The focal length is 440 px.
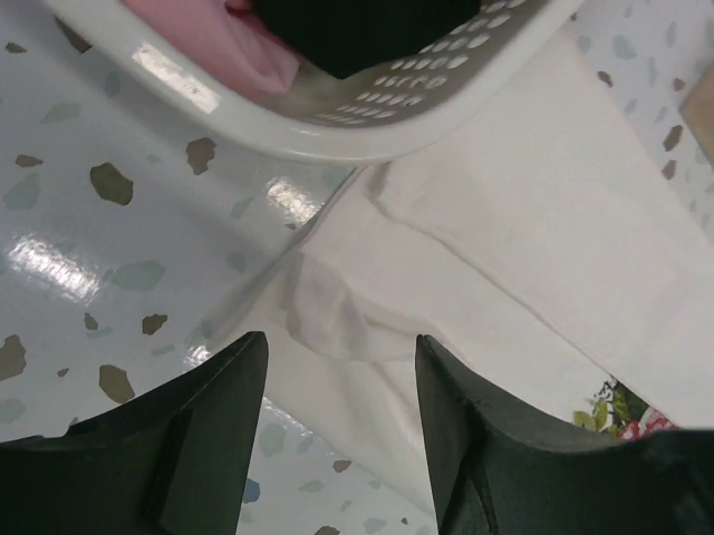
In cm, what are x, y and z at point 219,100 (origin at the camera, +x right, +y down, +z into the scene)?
(-3.6, -4.3, 10.8)

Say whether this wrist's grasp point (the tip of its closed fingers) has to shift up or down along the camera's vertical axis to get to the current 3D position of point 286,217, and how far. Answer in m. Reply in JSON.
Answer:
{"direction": "up", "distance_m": 0.050}

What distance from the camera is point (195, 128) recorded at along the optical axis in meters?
0.192

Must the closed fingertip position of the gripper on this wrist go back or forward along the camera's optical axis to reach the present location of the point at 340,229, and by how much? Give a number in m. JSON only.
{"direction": "forward", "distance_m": 0.076}

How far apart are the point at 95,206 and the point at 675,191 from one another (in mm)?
358

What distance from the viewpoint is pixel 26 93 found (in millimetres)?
169

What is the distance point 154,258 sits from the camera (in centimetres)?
19.6

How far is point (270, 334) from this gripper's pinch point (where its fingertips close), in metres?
0.084

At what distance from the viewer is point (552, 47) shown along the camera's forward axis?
9.71 inches

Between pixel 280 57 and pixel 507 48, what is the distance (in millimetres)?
77

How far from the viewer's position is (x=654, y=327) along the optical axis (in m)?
0.323

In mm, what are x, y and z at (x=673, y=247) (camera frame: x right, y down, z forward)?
(226, -17, 314)

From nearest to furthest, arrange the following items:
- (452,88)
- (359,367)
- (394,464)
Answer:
1. (452,88)
2. (359,367)
3. (394,464)

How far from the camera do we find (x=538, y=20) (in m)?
0.141

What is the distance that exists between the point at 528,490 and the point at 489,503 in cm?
1.6

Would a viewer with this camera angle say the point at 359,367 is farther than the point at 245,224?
Yes

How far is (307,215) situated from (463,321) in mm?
114

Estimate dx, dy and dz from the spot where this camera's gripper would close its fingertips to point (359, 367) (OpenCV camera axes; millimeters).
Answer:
(6, 29, 95)

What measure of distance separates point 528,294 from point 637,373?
13.1 centimetres

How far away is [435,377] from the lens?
0.107 m

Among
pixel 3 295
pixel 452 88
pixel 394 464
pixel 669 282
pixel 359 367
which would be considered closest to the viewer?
pixel 452 88

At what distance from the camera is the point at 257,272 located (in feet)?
0.702

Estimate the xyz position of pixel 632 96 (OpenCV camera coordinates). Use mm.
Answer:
(171, -112, 274)

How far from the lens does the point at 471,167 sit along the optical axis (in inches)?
9.58

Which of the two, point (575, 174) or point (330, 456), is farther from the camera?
point (575, 174)

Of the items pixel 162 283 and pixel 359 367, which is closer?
pixel 162 283

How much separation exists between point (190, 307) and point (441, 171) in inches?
5.79
